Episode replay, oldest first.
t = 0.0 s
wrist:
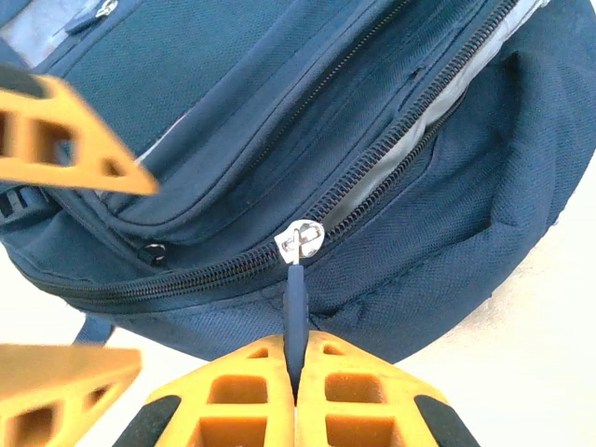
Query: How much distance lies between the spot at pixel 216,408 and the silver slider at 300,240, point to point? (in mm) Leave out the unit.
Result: 41
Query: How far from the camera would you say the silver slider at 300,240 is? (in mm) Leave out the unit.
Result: 89
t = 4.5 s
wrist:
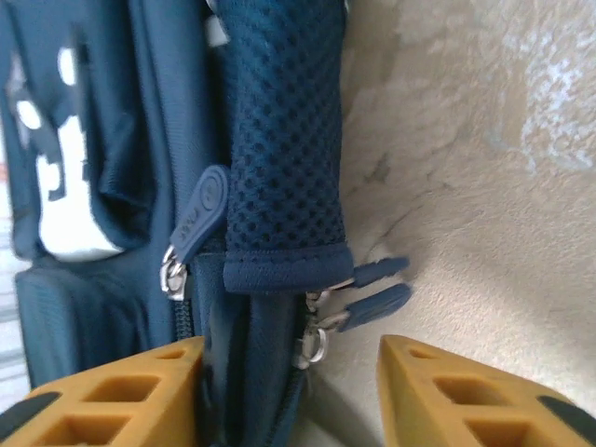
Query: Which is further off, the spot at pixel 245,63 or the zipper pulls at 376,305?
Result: zipper pulls at 376,305
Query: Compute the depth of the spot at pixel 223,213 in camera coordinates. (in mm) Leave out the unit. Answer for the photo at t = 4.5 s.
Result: 81
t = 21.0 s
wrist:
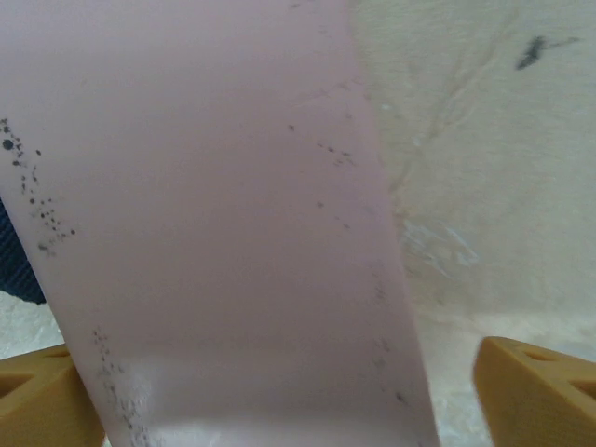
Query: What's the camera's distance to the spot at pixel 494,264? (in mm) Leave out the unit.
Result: 102
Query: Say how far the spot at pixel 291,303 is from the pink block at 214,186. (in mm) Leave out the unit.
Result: 26
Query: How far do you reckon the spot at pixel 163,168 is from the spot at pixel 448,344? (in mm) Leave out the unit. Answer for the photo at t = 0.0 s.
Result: 151
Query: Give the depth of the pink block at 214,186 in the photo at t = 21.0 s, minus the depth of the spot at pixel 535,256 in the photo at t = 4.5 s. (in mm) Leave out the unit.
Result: -33
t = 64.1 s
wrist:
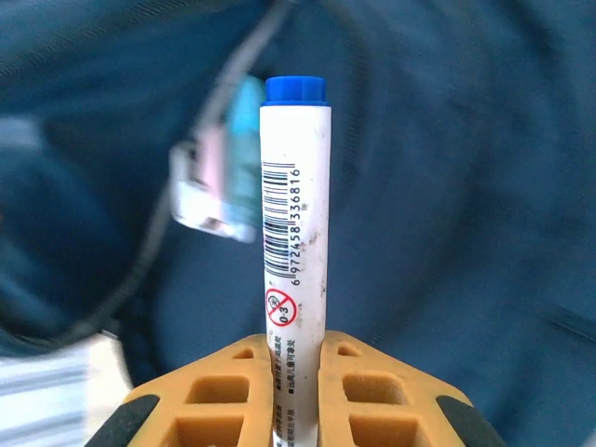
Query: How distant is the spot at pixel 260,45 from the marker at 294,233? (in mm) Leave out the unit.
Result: 174
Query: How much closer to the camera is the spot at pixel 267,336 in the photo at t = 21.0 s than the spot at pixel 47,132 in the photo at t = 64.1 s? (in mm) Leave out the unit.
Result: 81
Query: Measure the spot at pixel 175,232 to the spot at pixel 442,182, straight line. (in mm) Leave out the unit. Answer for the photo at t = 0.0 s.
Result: 106
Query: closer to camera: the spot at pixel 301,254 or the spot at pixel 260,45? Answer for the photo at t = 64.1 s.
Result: spot at pixel 301,254
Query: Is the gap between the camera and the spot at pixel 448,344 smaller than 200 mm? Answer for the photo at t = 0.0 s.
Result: Yes.
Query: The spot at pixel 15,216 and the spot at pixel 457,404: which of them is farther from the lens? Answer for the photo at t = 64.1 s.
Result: spot at pixel 15,216
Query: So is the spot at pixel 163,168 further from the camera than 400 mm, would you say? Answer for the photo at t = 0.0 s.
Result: No.
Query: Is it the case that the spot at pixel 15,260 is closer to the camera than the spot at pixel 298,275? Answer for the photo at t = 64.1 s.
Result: No.
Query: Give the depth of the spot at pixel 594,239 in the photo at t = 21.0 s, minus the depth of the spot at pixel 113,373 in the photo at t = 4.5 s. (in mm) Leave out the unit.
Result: 31
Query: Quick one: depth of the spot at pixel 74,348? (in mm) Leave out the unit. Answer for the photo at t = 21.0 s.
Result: 71
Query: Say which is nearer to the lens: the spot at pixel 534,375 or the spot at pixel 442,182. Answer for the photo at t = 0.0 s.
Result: spot at pixel 442,182
